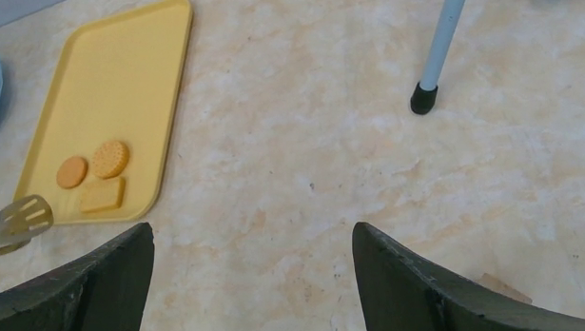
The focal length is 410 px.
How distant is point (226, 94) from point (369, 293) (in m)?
0.36

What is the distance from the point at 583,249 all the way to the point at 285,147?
24.3 centimetres

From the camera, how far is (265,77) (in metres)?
0.44

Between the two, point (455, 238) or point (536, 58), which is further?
point (536, 58)

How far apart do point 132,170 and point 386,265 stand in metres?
0.40

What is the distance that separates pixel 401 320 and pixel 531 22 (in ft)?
1.18

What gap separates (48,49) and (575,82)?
0.68m

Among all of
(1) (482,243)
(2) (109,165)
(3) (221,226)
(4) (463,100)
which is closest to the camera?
(1) (482,243)

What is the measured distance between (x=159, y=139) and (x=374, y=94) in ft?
0.78

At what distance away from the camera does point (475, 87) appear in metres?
0.36

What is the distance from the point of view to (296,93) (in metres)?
0.42

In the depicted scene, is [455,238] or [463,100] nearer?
[455,238]

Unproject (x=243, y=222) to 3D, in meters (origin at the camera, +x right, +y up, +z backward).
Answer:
(-0.047, -0.053, -0.381)

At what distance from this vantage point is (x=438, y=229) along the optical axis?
32.2cm

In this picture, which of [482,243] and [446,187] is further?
[446,187]

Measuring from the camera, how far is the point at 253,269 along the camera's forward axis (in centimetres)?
35.8

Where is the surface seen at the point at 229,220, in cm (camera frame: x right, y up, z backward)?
(-6.0, -5.2, -38.6)

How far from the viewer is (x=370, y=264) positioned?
0.13m

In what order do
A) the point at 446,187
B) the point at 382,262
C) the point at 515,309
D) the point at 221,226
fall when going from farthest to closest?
the point at 221,226, the point at 446,187, the point at 382,262, the point at 515,309

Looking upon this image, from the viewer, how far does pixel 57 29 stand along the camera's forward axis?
63.4 centimetres

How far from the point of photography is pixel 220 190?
403mm

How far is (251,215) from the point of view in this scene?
1.249 ft

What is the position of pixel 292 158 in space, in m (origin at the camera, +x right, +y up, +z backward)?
(-0.001, 0.007, -0.391)
